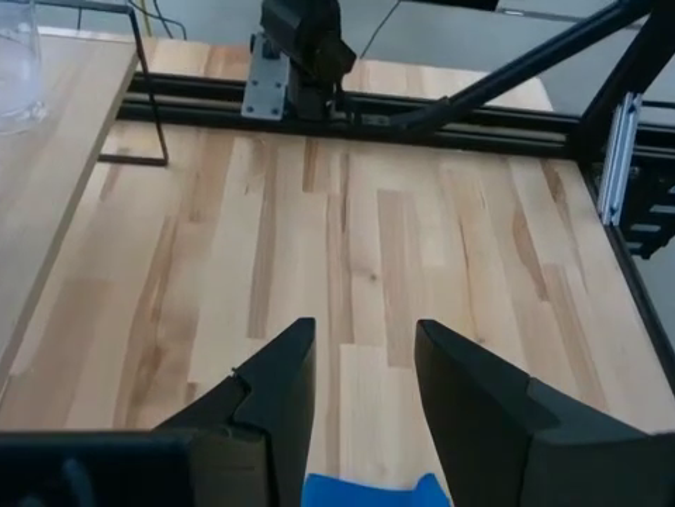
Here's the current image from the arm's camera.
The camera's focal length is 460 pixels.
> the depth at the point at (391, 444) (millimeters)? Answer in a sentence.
The camera depth at the point at (391, 444) is 376 millimeters.
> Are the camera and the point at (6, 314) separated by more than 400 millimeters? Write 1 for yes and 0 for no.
0
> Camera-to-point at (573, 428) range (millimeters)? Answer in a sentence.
The camera depth at the point at (573, 428) is 58 millimeters.
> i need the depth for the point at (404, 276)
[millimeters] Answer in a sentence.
The point at (404, 276) appears at a camera distance of 474 millimeters.
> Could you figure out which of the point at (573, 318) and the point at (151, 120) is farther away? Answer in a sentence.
Of the point at (573, 318) and the point at (151, 120), the one sitting further away is the point at (151, 120).
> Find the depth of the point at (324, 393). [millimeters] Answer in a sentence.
The point at (324, 393) appears at a camera distance of 393 millimeters.
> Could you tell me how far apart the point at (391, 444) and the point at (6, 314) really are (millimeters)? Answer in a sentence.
The direct distance between the point at (391, 444) and the point at (6, 314) works out to 290 millimeters.
